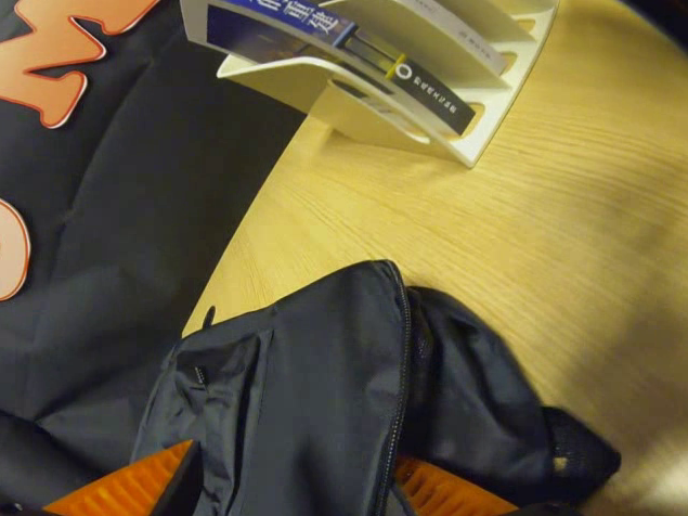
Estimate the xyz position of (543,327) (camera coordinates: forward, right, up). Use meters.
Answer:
(0.155, 0.105, -0.035)

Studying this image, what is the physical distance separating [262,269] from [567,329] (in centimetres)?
39.8

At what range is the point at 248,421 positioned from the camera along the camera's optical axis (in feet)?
0.837

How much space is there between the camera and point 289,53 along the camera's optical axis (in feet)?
0.839

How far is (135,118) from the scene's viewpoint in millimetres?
497

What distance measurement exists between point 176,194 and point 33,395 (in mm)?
734

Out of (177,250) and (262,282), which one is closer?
(262,282)

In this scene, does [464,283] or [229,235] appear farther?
[229,235]

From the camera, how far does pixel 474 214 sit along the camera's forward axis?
0.226m

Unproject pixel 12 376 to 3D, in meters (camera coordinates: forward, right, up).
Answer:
(0.527, -0.833, -0.310)

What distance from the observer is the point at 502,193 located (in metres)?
0.214

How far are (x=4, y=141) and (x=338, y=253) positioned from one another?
0.641 meters

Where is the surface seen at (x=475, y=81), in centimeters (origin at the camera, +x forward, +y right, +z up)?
(24.9, 12.0, 17.5)

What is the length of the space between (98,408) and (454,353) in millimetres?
997

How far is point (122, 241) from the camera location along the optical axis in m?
0.589

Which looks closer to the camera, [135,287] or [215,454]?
[215,454]

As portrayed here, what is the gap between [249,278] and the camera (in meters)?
0.501

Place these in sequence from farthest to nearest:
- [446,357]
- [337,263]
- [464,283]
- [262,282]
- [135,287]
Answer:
[135,287], [262,282], [337,263], [464,283], [446,357]

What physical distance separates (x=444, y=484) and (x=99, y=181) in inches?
27.19

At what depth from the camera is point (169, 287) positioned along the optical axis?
0.683m

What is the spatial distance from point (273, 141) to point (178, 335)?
0.554m

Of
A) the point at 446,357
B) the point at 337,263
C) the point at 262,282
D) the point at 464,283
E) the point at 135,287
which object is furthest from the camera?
the point at 135,287

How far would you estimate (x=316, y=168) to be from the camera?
46.8 cm
